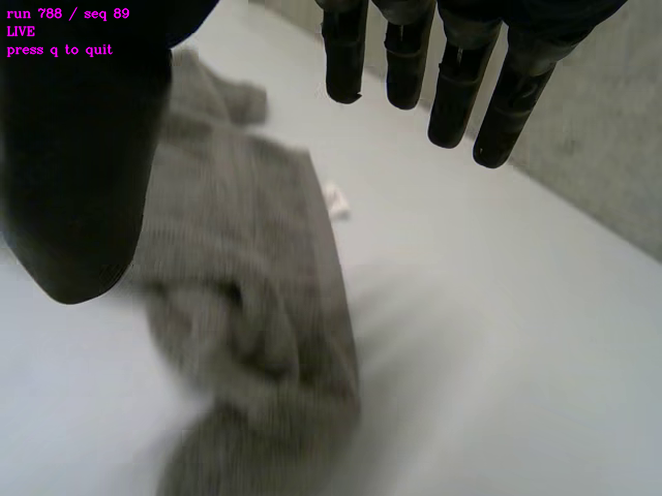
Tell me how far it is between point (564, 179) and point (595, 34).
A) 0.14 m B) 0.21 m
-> B
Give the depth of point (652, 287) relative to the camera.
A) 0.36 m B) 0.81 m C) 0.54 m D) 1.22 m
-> C
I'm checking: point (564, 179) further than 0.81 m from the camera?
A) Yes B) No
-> B
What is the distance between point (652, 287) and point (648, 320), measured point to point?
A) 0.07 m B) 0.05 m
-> A
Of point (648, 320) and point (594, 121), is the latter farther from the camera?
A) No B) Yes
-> B
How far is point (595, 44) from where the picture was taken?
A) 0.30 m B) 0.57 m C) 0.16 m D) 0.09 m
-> B
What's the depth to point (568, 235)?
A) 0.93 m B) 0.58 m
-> B
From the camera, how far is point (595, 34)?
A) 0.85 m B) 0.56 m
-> B
